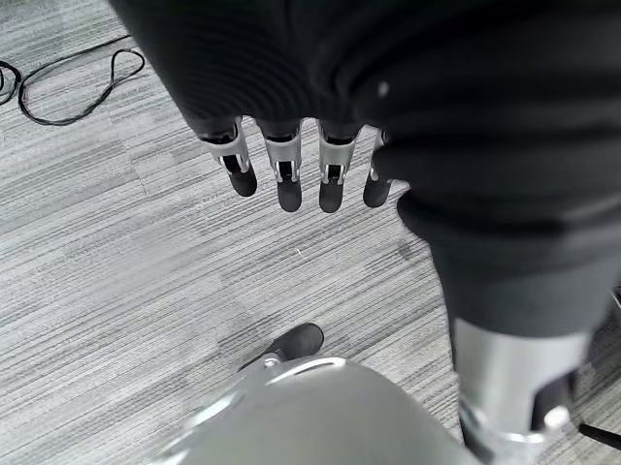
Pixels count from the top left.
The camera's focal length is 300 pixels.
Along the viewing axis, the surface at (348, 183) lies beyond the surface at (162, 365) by 3.4 inches.
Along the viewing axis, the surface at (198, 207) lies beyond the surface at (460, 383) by 20.7 inches.
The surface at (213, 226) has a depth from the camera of 24.1 inches.
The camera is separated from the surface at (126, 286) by 22.7 inches.
